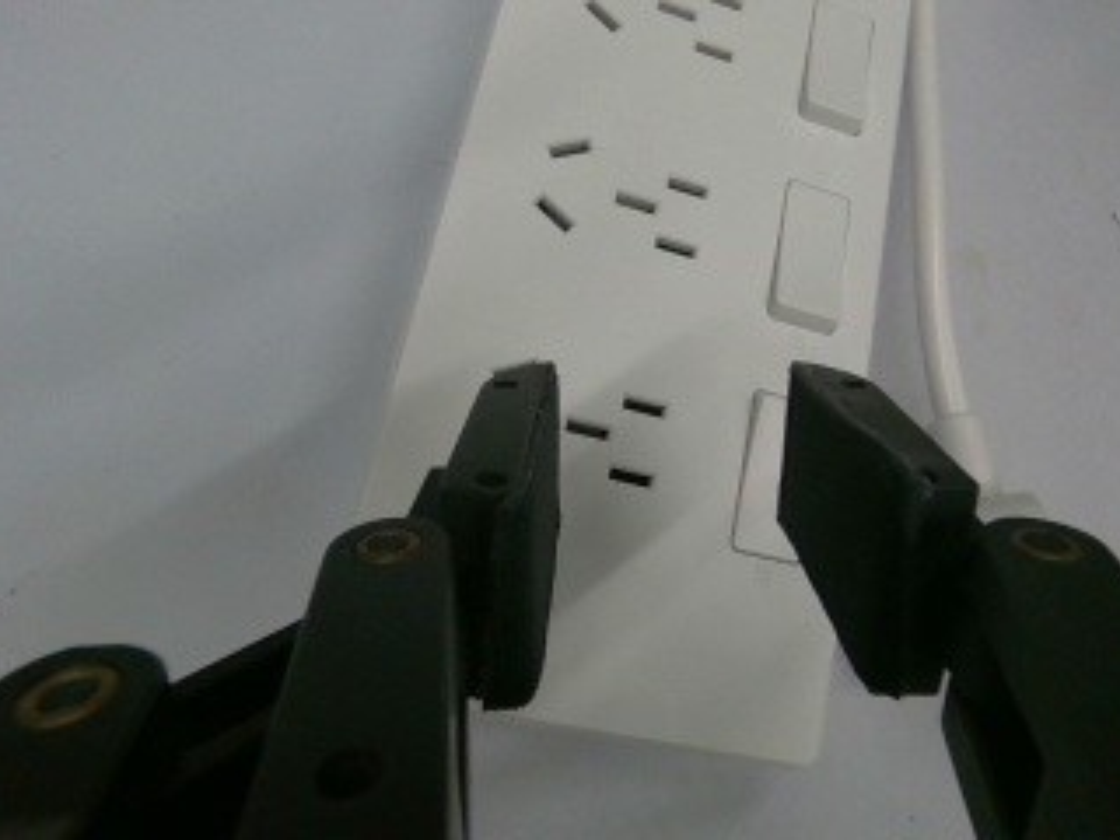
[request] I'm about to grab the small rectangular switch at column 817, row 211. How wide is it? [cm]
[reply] About 1.3 cm.
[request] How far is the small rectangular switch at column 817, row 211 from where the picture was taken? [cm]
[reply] About 14.9 cm.
